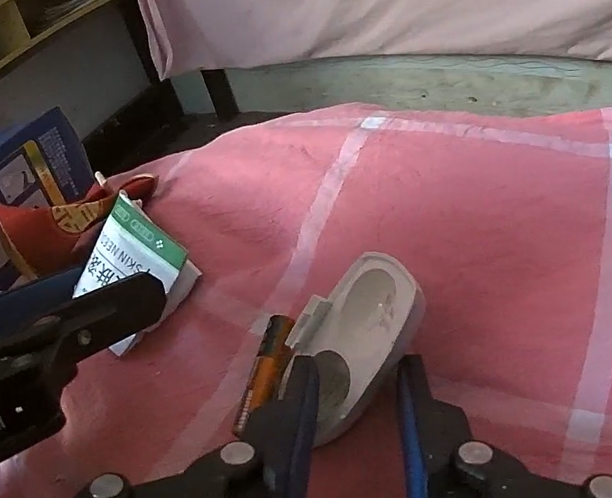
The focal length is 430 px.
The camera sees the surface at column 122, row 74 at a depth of 137.3 cm.
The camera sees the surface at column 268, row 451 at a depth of 7.8 cm.
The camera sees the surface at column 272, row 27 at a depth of 106.0 cm.
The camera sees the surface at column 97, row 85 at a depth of 129.5 cm.
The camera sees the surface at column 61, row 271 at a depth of 17.3 cm.
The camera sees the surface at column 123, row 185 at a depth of 20.8 cm.
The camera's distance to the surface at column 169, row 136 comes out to 150.8 cm.
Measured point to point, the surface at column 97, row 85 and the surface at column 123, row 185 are 136.9 cm apart.
